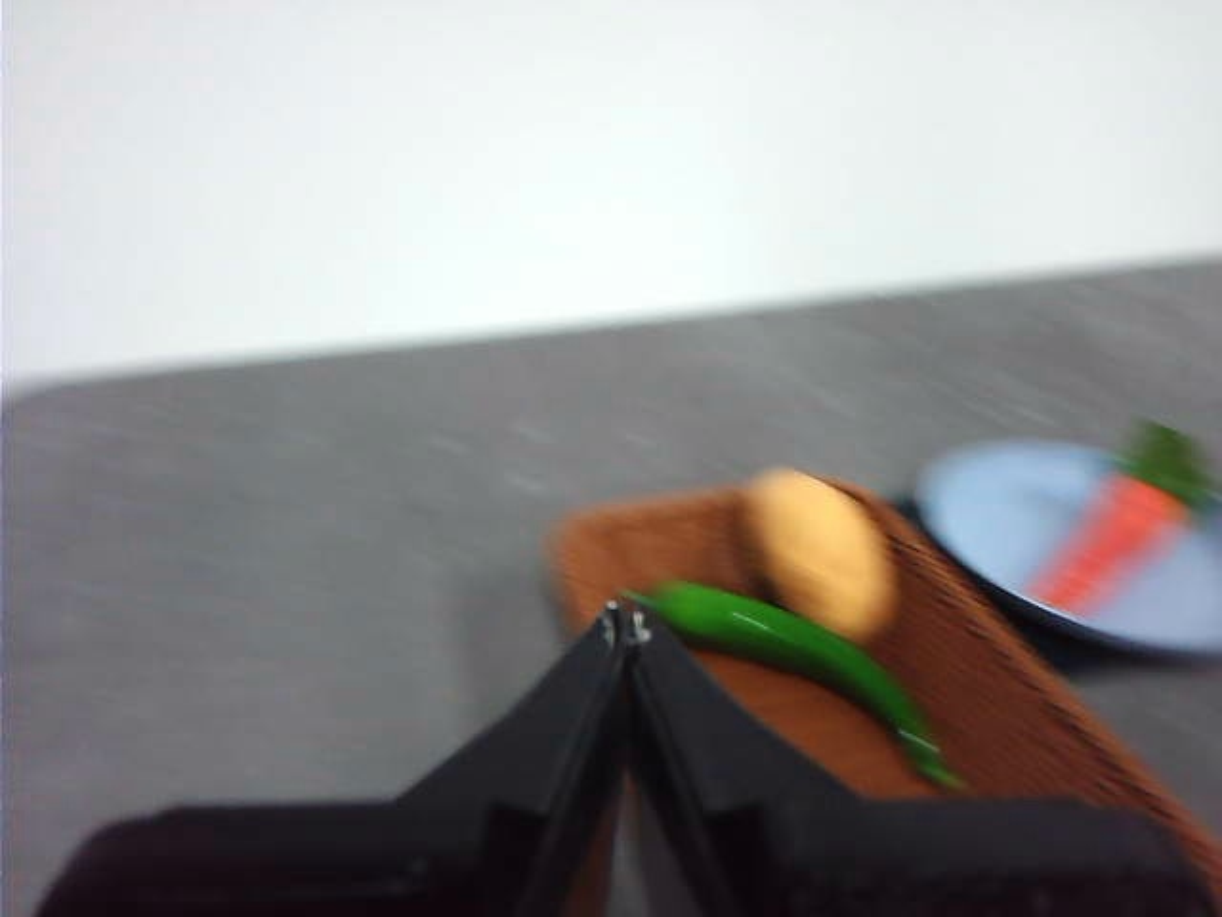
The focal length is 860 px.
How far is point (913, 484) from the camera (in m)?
0.619
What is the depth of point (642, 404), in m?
0.720
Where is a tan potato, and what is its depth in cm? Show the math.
Pixel: (825, 554)
Edges: (776, 471), (871, 636)
Size in pixels = sqrt((871 - 776)^2 + (636 - 471)^2) = 190 px
Real size: about 10.2 cm
Distance from the camera = focal length * real size / size in pixels = 860 * 10.2 / 190 = 46.2 cm
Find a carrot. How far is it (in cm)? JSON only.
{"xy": [1156, 488], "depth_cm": 54.3}
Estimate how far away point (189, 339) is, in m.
0.757
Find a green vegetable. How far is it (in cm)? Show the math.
Pixel: (715, 619)
Edges: (668, 583), (931, 735)
Size in pixels = sqrt((931 - 668)^2 + (735 - 583)^2) = 304 px
Real size: about 14.7 cm
Distance from the camera = focal length * real size / size in pixels = 860 * 14.7 / 304 = 41.6 cm
